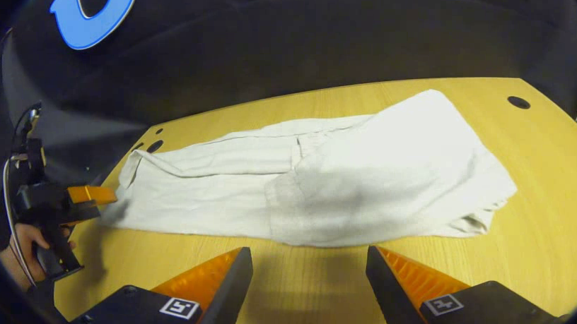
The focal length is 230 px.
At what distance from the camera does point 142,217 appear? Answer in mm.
315 mm
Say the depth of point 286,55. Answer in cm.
40.0 cm
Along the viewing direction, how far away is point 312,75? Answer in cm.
43.9 cm
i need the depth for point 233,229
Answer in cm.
25.4 cm
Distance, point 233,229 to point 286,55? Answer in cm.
36.5 cm
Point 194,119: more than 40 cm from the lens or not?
yes
